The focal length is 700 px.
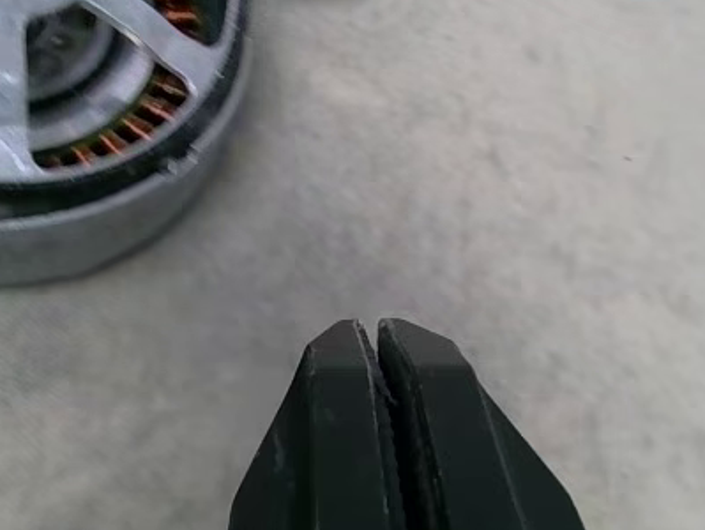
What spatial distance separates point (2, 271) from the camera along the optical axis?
0.11 meters

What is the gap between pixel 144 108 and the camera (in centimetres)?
11.1

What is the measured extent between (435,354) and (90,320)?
0.06 meters

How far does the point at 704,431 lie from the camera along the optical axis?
6.27 inches

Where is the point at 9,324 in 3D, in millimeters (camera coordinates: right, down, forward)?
(-56, 10, 109)

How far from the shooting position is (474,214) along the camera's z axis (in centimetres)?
15.8

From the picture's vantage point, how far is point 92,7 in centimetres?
10.7

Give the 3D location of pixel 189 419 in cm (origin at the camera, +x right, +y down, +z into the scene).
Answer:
(-2.7, 2.6, 11.4)

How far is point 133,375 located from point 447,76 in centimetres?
10.4

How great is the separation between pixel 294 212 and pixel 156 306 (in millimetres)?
34

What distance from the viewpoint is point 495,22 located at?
18.7cm

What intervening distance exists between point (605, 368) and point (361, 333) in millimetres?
84

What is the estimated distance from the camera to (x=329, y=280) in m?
0.14

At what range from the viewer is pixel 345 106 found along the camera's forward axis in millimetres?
155

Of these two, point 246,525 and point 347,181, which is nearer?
point 246,525

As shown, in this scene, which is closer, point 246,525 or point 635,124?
point 246,525

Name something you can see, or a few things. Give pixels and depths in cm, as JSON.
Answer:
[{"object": "motor housing", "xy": [85, 205], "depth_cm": 10.4}]

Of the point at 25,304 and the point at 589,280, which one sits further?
the point at 589,280
